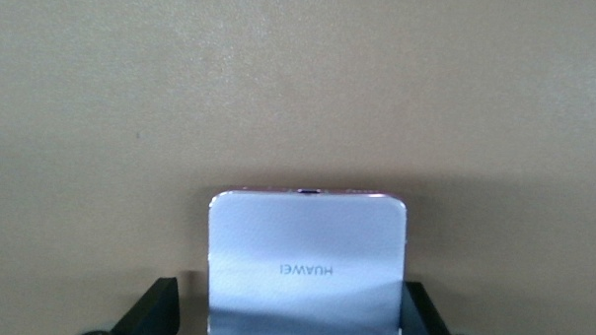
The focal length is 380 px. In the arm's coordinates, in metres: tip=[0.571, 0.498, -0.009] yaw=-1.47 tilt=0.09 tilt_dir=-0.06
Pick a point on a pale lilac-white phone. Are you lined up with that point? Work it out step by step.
Pale lilac-white phone: at (307, 288)
Spot straight below the gripper: (293, 290)
Gap right in the picture ≈ 0.007 m
Gap up in the picture ≈ 0.011 m
Picture right, in the arm's axes = (cos(yaw), sin(yaw)) = (cos(-1.47), sin(-1.47)) = (0.101, -0.995)
Picture up, in the arm's axes = (-sin(yaw), cos(yaw)) = (0.995, 0.101)
Move = gap right * picture right + gap up * picture up = 0.007 * (0.101, -0.995) + 0.011 * (0.995, 0.101) = (0.012, -0.006) m
New position = tip + move = (0.571, 0.498) + (0.012, -0.006) = (0.583, 0.492) m
Length of the move = sqrt(0.012^2 + (-0.006)^2) = 0.013 m
Lined up (within 0.02 m)? 0.013 < 0.02, so yes
